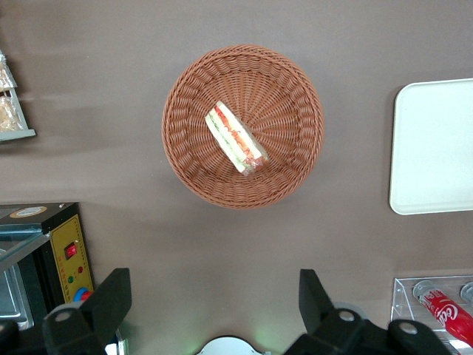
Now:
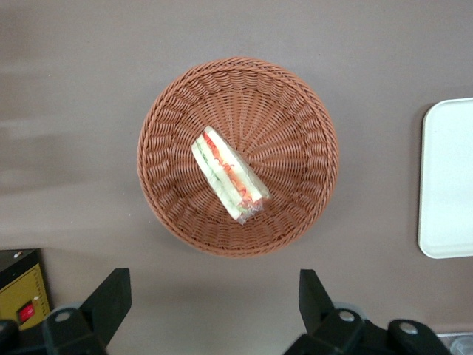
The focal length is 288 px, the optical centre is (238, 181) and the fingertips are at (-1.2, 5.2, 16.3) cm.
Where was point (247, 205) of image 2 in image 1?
[250, 161]
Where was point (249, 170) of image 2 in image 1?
[252, 137]
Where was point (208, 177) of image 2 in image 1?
[219, 141]
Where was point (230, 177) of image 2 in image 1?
[237, 141]
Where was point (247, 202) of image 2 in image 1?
[251, 159]
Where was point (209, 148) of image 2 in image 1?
[220, 118]
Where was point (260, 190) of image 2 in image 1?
[260, 152]
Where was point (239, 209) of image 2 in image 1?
[243, 165]
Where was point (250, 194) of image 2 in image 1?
[253, 153]
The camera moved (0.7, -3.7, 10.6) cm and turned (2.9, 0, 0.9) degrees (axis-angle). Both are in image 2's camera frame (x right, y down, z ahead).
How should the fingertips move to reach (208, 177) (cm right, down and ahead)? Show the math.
In image 1: (219, 141)
Lens distortion: small
Without the rotation = (219, 141) rotated by (-2.9, 0, -0.9) degrees = (219, 156)
Shift in y = 156 - 177 = -21 px
Pixels from centre = 156 - 181 = -25 px
Depth = (focal length · move down - pixels from centre · move ahead) / shift = (288 · (-3.7) - (-25) · 10.6) / (-21) = (-1065.6 - (-265)) / (-21) = -800.6 / (-21) = 38.1 cm
Right of the camera = (x - centre x) · depth / focal length = (208 - 238) · 38.1 / 288 = -4.0 cm
Down from the camera = (y - centre y) · depth / focal length = (177 - 181) · 38.1 / 288 = -0.5 cm
From the fingertips = (right, down, depth) - fingertips = (-4.0, -0.5, 38.1) - (-1.2, 5.2, 16.3) = (-2.8, -5.7, 21.8) cm
Is that point where the fingertips would close? no
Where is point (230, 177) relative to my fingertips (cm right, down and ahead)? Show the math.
In image 1: (237, 141)
Lens distortion: small
Without the rotation = (237, 141) rotated by (-2.9, 0, -0.9) degrees = (236, 156)
Shift in y = 156 - 177 = -21 px
Pixels from centre = 156 - 181 = -25 px
Depth = (focal length · move down - pixels from centre · move ahead) / shift = (288 · (-3.7) - (-25) · 10.6) / (-21) = (-1065.6 - (-265)) / (-21) = -800.6 / (-21) = 38.1 cm
Right of the camera = (x - centre x) · depth / focal length = (230 - 238) · 38.1 / 288 = -1.1 cm
Down from the camera = (y - centre y) · depth / focal length = (177 - 181) · 38.1 / 288 = -0.5 cm
From the fingertips = (right, down, depth) - fingertips = (-1.1, -0.5, 38.1) - (-1.2, 5.2, 16.3) = (0.1, -5.7, 21.8) cm
Is that point where the fingertips would close? no
